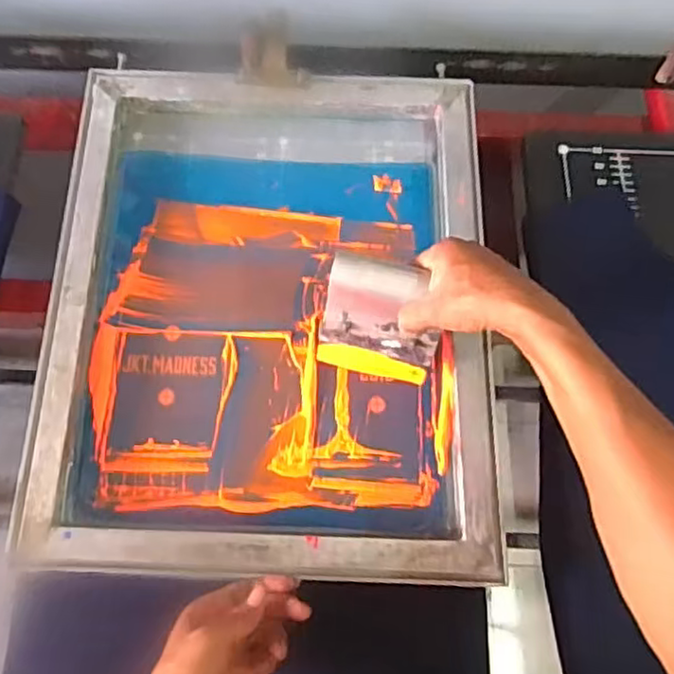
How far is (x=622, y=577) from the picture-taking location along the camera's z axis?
1.367 ft

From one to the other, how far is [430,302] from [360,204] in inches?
8.74

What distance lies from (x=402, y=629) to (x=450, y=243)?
1.045 feet

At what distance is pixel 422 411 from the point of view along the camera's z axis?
62.4cm

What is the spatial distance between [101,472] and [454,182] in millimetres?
444

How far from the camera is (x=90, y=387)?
23.94 inches

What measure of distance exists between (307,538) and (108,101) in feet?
1.621

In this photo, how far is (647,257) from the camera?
71.9cm

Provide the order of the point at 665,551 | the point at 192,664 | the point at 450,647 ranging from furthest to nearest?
1. the point at 450,647
2. the point at 192,664
3. the point at 665,551

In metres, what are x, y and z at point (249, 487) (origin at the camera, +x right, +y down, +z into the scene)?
(-0.079, 0.135, 0.586)

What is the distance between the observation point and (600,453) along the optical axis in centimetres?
42.5

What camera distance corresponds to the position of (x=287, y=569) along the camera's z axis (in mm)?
542

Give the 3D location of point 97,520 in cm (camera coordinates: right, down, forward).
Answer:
(-21.4, 16.3, 57.2)

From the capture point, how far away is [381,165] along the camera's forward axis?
0.708 metres

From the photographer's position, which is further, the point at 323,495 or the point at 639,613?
the point at 323,495

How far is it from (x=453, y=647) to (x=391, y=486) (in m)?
0.137

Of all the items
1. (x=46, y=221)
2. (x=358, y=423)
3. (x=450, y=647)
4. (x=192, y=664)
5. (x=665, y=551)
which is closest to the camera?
(x=665, y=551)

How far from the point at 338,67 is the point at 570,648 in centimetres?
64.6

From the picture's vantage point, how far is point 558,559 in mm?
640

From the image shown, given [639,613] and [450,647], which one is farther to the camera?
[450,647]

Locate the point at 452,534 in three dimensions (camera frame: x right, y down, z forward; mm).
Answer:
(99, 171, 579)

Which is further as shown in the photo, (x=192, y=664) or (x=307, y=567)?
(x=307, y=567)

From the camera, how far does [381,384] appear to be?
62.9 centimetres
